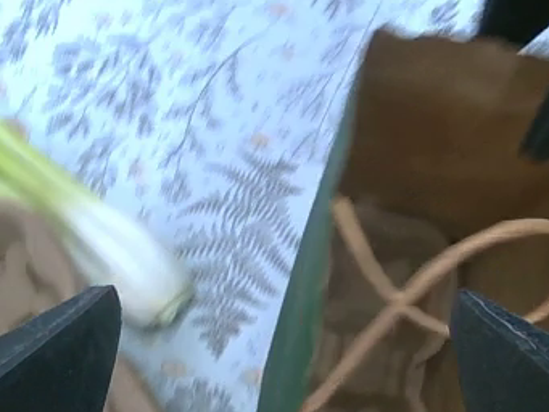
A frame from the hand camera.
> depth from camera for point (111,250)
429 millimetres.
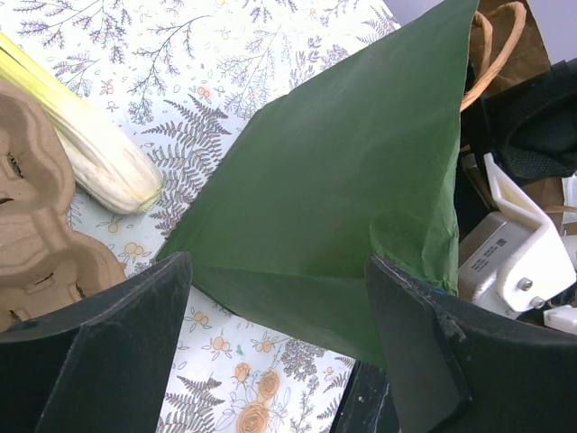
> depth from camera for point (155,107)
352 millimetres.
